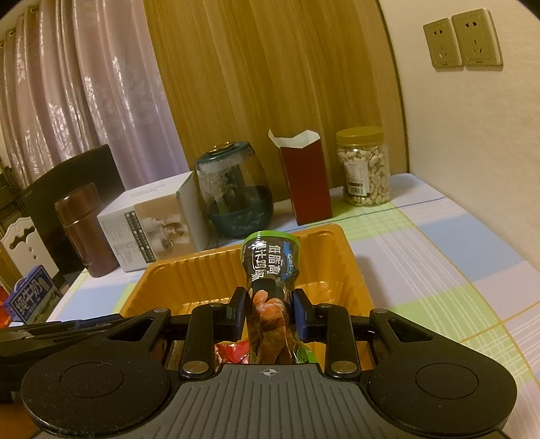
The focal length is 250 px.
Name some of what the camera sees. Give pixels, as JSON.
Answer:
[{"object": "blue milk carton", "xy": [32, 297]}]

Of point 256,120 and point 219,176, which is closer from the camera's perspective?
point 219,176

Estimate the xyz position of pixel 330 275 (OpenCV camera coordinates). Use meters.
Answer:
(0.073, 0.050, 0.294)

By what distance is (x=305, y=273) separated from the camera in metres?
0.315

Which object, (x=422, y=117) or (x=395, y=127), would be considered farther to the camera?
(x=395, y=127)

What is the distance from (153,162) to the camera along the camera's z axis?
1328mm

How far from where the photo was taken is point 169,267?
0.333 m

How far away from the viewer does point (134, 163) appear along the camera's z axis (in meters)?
1.336

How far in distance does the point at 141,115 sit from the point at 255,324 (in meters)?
1.485

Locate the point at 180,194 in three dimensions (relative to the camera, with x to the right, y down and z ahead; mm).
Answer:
(-151, -66, 408)

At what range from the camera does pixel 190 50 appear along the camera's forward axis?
40.6 centimetres

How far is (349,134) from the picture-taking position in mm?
419

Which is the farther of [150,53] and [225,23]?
[150,53]

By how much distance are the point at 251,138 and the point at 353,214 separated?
260 millimetres

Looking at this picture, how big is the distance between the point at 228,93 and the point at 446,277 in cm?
50.0

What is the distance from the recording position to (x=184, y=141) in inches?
19.74

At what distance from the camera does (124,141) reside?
1.273 meters

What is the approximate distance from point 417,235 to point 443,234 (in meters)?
0.046
